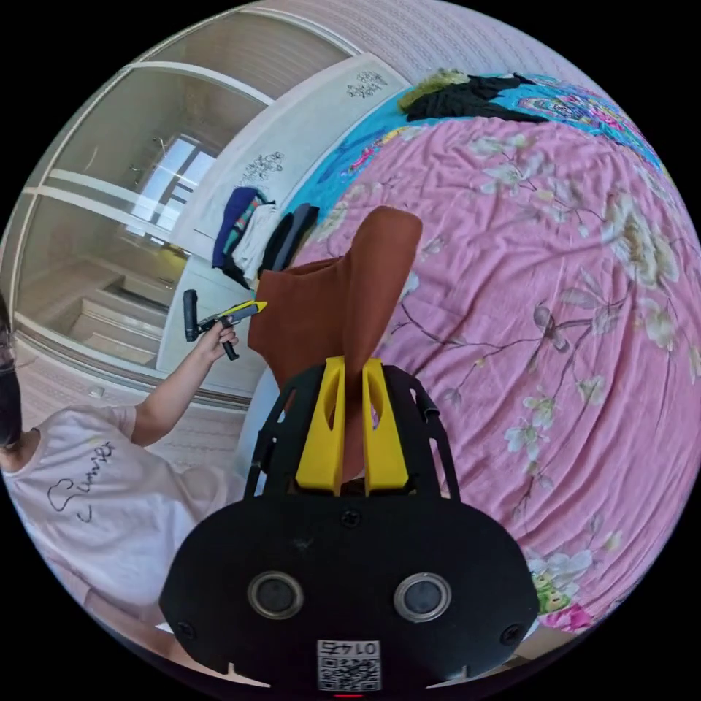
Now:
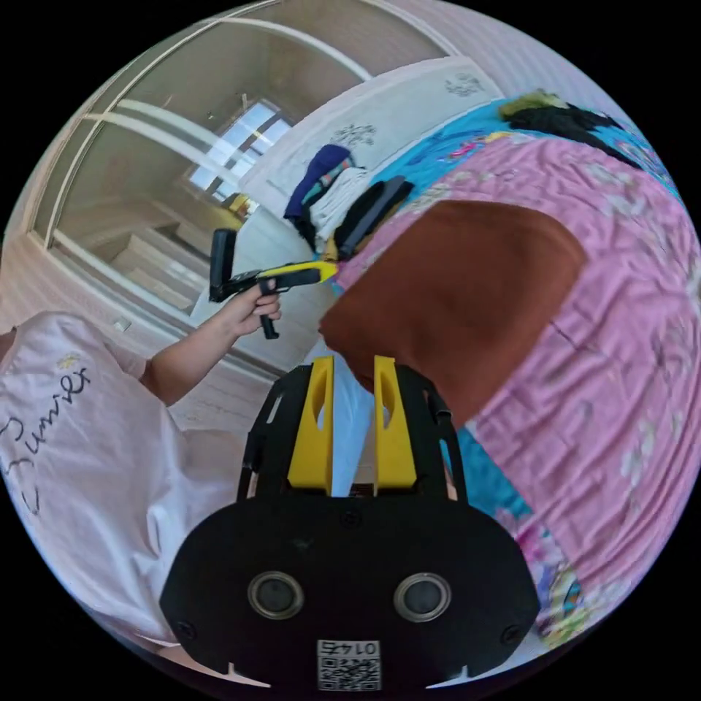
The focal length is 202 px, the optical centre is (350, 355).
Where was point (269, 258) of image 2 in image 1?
[217, 299]
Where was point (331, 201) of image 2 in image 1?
[248, 243]
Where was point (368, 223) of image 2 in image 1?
[283, 257]
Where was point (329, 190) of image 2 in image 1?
[245, 233]
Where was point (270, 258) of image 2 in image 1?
[217, 299]
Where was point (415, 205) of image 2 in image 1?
[320, 230]
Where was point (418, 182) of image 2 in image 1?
[323, 204]
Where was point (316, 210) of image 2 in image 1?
[237, 255]
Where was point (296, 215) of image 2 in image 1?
[221, 265]
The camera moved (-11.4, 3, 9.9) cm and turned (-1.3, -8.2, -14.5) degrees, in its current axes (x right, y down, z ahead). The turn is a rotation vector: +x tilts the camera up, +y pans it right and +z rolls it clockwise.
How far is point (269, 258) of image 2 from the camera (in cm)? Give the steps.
Match in image 1: (217, 299)
Lens distortion: too large to triangulate
Estimated depth ≈ 134.2 cm
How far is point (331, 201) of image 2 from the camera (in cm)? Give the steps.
Match in image 1: (248, 243)
Lens distortion: too large to triangulate
Estimated depth ≈ 65.9 cm
